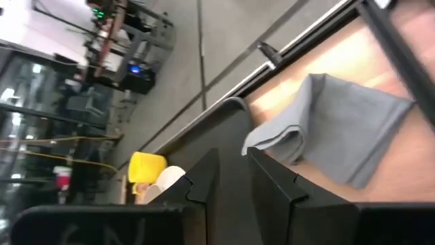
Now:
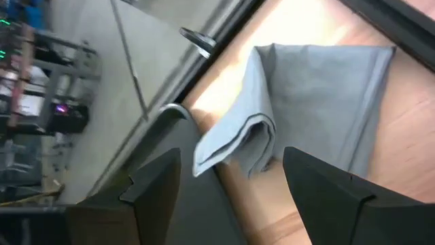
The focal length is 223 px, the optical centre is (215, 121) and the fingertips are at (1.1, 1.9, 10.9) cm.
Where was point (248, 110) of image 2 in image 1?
[291, 120]
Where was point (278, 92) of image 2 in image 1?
[319, 110]
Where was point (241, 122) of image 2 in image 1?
[284, 127]
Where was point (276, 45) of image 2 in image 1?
[327, 75]
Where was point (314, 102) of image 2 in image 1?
[343, 125]
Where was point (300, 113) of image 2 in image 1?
[330, 130]
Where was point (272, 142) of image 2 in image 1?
[302, 146]
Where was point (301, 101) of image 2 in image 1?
[333, 122]
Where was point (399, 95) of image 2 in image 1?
[406, 138]
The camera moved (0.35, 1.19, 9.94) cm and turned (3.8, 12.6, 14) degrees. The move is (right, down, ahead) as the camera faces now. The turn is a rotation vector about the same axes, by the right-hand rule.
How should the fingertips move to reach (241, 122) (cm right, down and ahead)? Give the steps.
Match in image 1: (284, 127)
Lens distortion: small
Without the rotation = (284, 127) rotated by (-3.8, -12.6, -14) degrees = (235, 131)
Shift in y = 131 − 122 = 9 px, too small to triangulate
Depth by eye ≈ 21.4 cm
Right of the camera = (x − centre x) × depth ÷ focal length = (241 − 215) × 21.4 ÷ 223 = 2.5 cm
Down from the camera = (y − centre y) × depth ÷ focal length = (122 − 121) × 21.4 ÷ 223 = 0.1 cm
From the fingertips = (right, down, depth) − fingertips = (2.5, 0.1, 21.4) − (1.1, 1.9, 10.9) = (1.4, -1.8, 10.5) cm
Would the fingertips close on that exact spot? no
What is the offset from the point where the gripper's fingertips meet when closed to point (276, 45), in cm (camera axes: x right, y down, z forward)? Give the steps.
Match in image 1: (327, 75)
Lens distortion: small
Without the rotation = (327, 75) rotated by (-3.8, -12.6, -14) degrees = (259, 75)
Shift in y = 75 − 45 = 30 px
Pixels from centre = 75 − 121 = -46 px
Depth = (focal length × move down − pixels from centre × move ahead) ÷ shift = (223 × 1.19 − (-46) × 9.94) ÷ 30 = (265.37 − (-457.24)) ÷ 30 = 722.61 ÷ 30 = 24.1 cm
Right of the camera = (x − centre x) × depth ÷ focal length = (276 − 215) × 24.1 ÷ 223 = 6.6 cm
Down from the camera = (y − centre y) × depth ÷ focal length = (45 − 121) × 24.1 ÷ 223 = -8.2 cm
From the fingertips = (right, down, depth) − fingertips = (6.6, -8.2, 24.1) − (1.1, 1.9, 10.9) = (5.5, -10.1, 13.2) cm
Would the fingertips close on that exact spot? no
